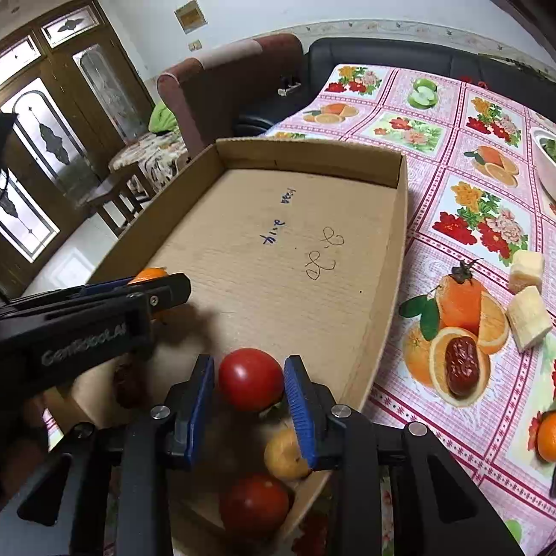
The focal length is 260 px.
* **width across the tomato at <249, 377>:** 1.1 inches
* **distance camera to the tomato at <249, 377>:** 4.1 inches
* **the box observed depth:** 7.8 inches
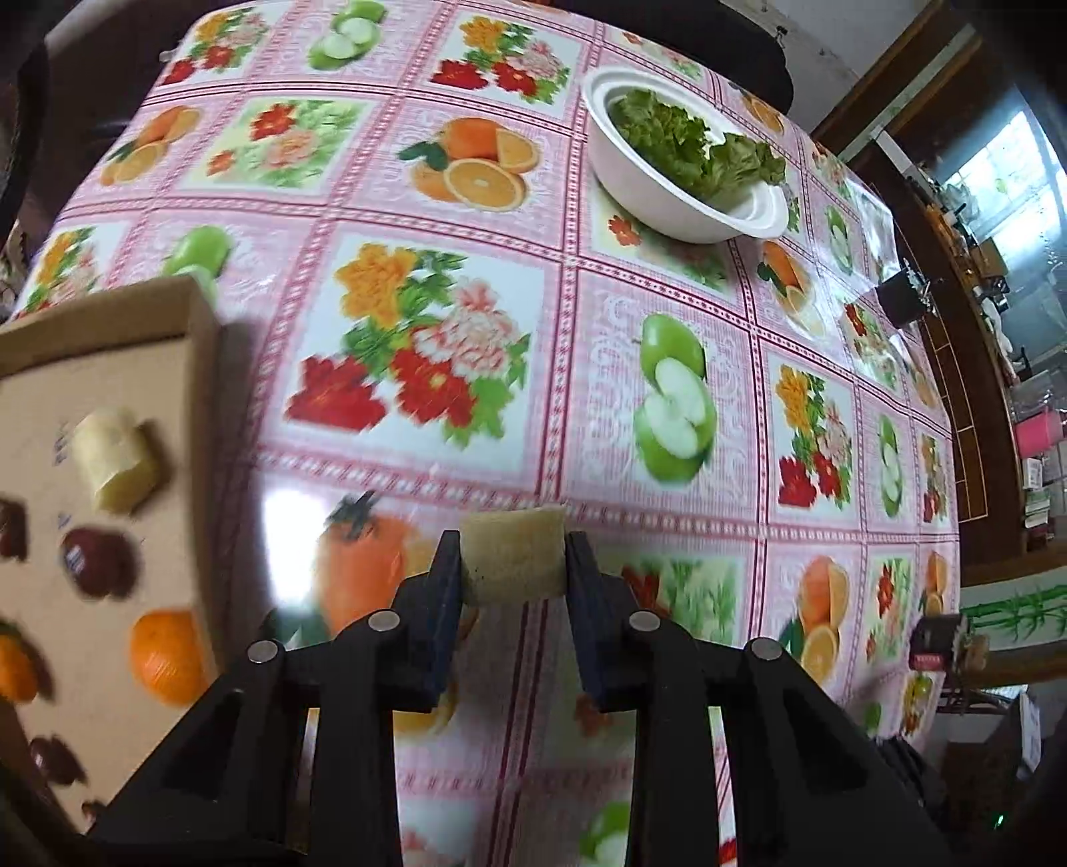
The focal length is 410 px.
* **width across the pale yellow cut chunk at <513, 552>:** 1.1 inches
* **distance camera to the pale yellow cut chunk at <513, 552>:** 4.1 inches
